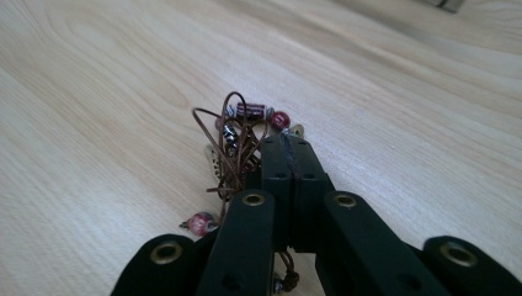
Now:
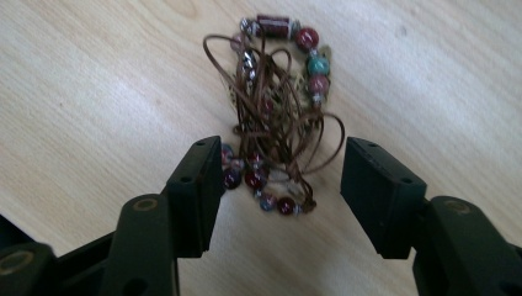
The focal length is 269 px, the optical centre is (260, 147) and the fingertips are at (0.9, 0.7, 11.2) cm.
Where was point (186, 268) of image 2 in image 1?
out of view
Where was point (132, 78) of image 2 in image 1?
[122, 156]
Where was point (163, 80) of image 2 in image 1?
[150, 157]
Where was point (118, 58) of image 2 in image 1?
[114, 140]
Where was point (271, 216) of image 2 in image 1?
out of view
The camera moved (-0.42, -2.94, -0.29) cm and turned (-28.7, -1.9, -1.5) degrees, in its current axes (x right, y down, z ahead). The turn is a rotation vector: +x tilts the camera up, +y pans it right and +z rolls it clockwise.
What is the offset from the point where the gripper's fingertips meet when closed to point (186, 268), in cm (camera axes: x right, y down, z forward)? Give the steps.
In image 1: out of view, so can't triangulate
Depth by eye ~ 12.8 cm
Right of the camera = (x - centre x) * depth / focal length = (186 - 260) * 12.8 / 269 = -3.5 cm
Down from the camera = (y - centre y) * depth / focal length = (268 - 147) * 12.8 / 269 = 5.8 cm
Offset = (right, down, depth) - fingertips = (-3.5, 5.8, 12.8) - (0.9, 0.7, 11.2) = (-4.4, 5.1, 1.6) cm
Between the fingers? no
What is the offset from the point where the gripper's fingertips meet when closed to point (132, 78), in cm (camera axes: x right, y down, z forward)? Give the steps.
In image 1: (122, 156)
Lens distortion: small
With the camera's turn undone = (122, 156) rotated by (28.7, 1.9, 1.5) degrees = (119, 8)
Parallax in y = 8 - 78 = -70 px
Pixels from centre = 8 - 147 = -139 px
Depth = (focal length * move down - pixels from centre * move ahead) / parallax = (269 * (-2.94) - (-139) * (-0.29)) / (-70) = (-790.86 - 40.31) / (-70) = -831.17 / (-70) = 11.9 cm
Right of the camera = (x - centre x) * depth / focal length = (132 - 260) * 11.9 / 269 = -5.7 cm
Down from the camera = (y - centre y) * depth / focal length = (78 - 147) * 11.9 / 269 = -3.1 cm
Offset = (right, down, depth) - fingertips = (-5.7, -3.1, 11.9) - (0.9, 0.7, 11.2) = (-6.6, -3.8, 0.7) cm
Between the fingers? no
